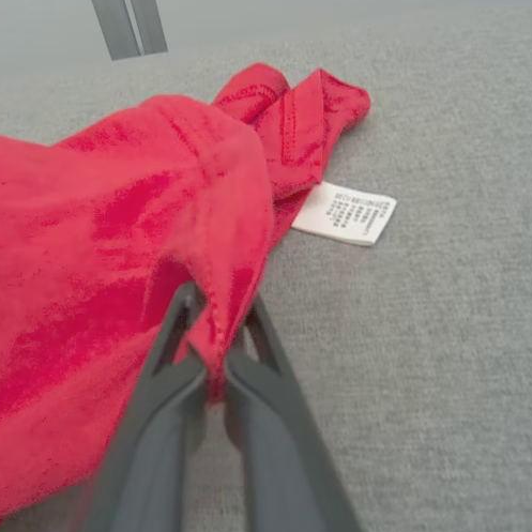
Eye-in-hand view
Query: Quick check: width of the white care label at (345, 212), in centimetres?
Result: 3 cm
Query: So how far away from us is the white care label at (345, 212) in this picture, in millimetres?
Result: 196 mm
